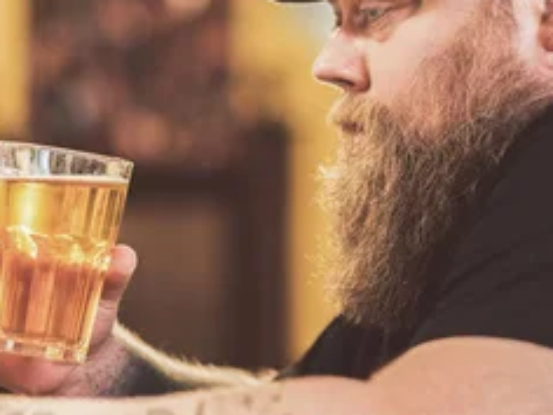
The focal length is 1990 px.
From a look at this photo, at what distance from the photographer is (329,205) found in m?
1.92

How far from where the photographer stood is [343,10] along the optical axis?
1.81 metres

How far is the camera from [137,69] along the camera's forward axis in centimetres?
909

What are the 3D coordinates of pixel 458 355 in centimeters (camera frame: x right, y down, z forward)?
(12, 10, 136)

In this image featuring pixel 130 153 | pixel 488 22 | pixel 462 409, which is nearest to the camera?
pixel 462 409

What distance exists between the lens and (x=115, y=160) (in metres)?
1.61

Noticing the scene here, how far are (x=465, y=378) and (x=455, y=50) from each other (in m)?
0.49

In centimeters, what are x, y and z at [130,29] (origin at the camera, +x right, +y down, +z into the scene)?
(-67, -81, 904)

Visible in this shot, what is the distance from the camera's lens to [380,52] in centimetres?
178

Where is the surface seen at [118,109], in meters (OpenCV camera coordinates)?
(-0.71, -0.44, 8.92)

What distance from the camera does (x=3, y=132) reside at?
26.7 feet

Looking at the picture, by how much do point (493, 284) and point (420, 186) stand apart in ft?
1.27

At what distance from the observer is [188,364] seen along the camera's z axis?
7.15ft

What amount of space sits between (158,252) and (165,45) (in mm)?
1132

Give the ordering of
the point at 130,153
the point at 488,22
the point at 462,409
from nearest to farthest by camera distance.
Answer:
the point at 462,409 < the point at 488,22 < the point at 130,153

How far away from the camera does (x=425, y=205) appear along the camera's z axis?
179 cm

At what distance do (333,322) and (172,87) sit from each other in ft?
23.8

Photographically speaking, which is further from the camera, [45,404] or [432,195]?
[432,195]

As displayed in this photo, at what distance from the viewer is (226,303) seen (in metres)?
9.07

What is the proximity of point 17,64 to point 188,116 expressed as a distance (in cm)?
110

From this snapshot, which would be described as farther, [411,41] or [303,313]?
[303,313]

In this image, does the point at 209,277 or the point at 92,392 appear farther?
the point at 209,277

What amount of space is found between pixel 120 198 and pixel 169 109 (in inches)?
298
